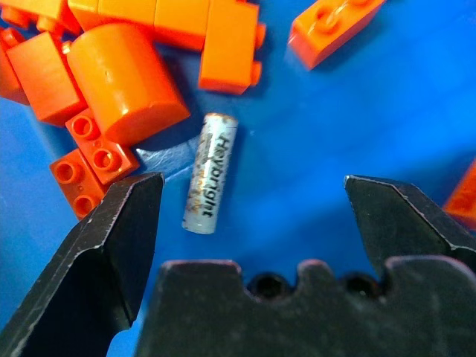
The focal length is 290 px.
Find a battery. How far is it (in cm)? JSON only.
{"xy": [210, 173], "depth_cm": 10.8}
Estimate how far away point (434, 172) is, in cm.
12.0
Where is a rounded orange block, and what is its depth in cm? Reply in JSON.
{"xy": [128, 74], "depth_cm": 9.4}
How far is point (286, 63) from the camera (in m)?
0.122
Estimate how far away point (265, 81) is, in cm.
12.2
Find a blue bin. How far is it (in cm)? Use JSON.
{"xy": [357, 111], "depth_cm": 12.1}
